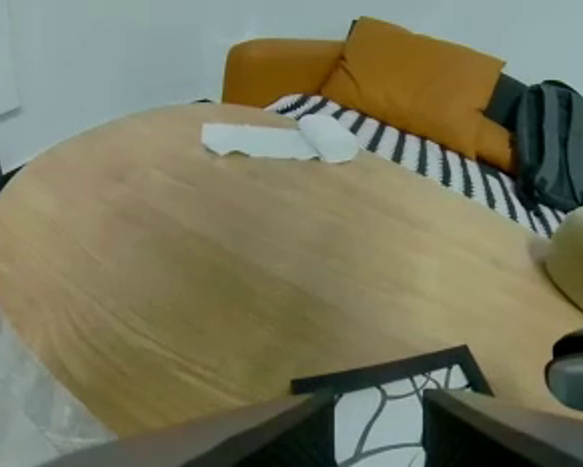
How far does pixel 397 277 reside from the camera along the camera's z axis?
28.0cm

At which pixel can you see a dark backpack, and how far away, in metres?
[551,145], 0.653 metres

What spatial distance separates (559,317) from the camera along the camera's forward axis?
0.851 ft

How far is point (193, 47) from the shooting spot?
1.236 metres

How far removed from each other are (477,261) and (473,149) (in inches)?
24.53

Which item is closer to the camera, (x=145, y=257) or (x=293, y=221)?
(x=145, y=257)

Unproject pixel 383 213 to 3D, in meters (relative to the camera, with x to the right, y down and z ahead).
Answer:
(0.112, -0.025, 0.360)

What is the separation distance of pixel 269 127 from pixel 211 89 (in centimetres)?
112.4

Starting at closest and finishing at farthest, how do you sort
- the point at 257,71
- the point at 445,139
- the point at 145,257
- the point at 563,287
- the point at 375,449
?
the point at 375,449 < the point at 145,257 < the point at 563,287 < the point at 257,71 < the point at 445,139

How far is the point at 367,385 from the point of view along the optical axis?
0.620 feet

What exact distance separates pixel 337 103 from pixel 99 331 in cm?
85.9

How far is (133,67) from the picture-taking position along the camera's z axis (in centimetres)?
107.7

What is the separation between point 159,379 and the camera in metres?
0.183

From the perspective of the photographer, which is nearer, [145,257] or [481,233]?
[145,257]

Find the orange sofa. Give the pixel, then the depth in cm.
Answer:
(415, 59), 79.7 cm

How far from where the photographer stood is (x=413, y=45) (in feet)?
2.634

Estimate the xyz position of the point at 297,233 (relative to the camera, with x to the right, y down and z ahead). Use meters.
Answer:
(0.006, 0.000, 0.309)

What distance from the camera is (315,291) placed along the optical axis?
0.255 meters

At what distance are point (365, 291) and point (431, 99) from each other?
760mm
